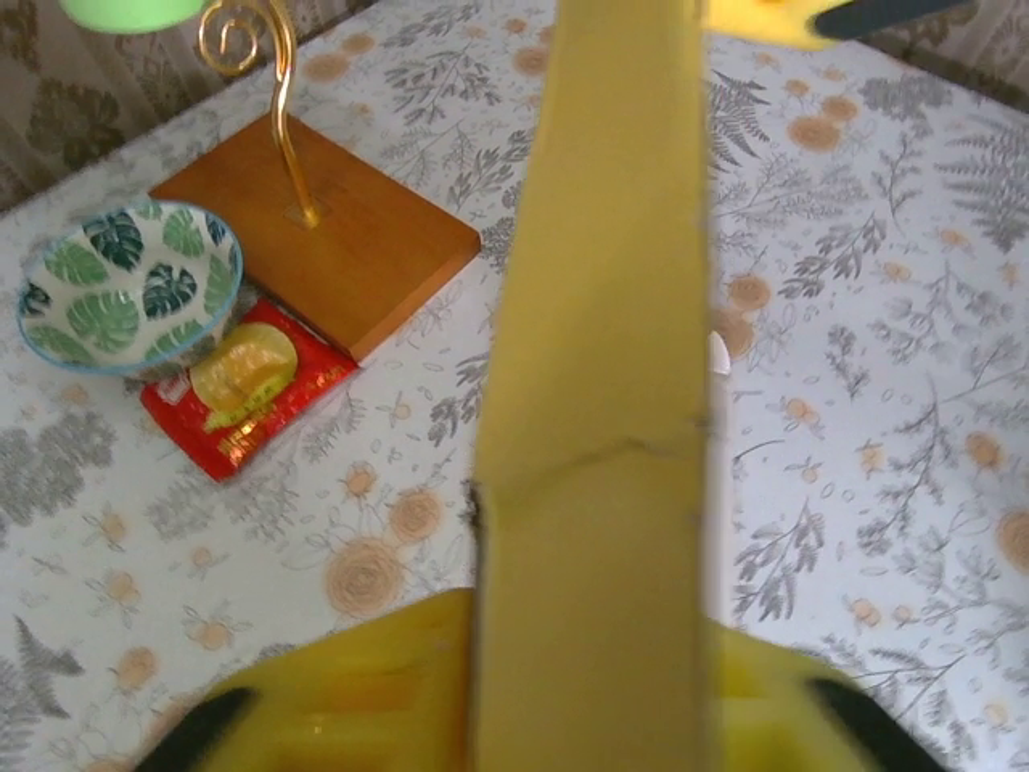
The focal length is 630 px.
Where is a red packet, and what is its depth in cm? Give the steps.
Pixel: (240, 386)
Opposite edges: (175, 442), (306, 330)
Apparent span = √((306 - 175)² + (442 - 330)²) = 172 px
Actual span ≈ 9.8 cm
Distance = focal length × actual span / apparent span = 630 × 9.8 / 172 = 35.9 cm
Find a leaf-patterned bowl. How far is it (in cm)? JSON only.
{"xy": [129, 282], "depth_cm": 39.8}
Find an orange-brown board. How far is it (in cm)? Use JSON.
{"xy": [322, 242], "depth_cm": 41.7}
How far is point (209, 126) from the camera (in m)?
0.50
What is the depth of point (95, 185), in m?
0.47
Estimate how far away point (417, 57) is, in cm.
54.4
